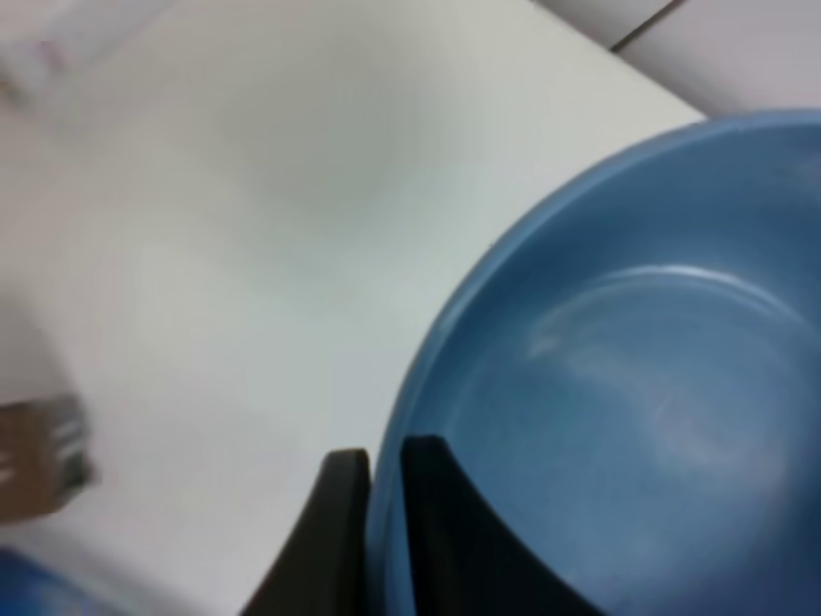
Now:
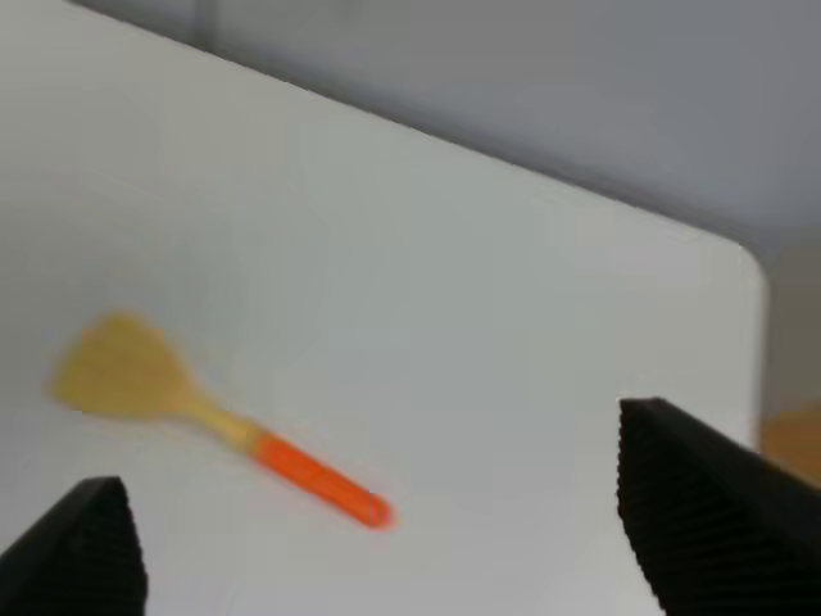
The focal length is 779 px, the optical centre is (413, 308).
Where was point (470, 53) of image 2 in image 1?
out of view
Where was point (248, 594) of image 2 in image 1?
out of view
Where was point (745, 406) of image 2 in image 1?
out of view
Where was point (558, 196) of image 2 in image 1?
out of view
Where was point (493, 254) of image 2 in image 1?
out of view
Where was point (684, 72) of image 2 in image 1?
out of view
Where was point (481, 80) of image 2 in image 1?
out of view
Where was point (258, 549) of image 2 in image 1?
out of view
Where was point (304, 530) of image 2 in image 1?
out of view
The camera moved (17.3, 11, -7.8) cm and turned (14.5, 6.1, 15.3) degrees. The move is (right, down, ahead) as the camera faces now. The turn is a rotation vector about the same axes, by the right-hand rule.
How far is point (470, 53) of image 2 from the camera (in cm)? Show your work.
Match in image 1: out of view, so can't triangulate
Depth by eye ≈ 42.7 cm
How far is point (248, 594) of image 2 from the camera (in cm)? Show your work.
Match in image 1: out of view, so can't triangulate
Depth by eye ≈ 36.2 cm
